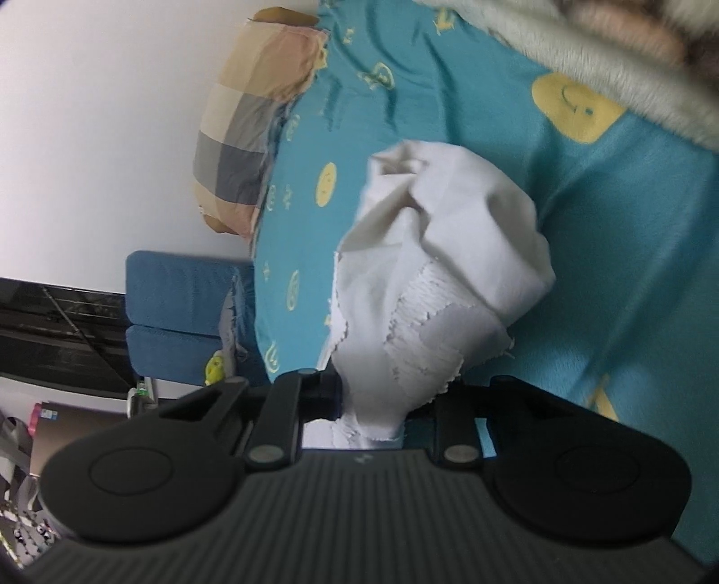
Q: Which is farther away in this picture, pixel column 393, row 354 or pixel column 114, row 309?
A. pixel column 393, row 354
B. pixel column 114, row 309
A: B
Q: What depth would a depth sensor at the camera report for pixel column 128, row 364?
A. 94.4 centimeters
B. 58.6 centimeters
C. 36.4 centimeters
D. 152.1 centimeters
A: D
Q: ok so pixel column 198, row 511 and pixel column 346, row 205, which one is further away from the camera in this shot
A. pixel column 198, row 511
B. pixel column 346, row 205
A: B
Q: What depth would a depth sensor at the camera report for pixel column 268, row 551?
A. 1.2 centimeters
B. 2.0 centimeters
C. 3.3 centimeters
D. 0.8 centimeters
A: C
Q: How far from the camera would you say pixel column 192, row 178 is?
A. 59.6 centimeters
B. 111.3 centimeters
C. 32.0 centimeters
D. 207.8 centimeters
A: B
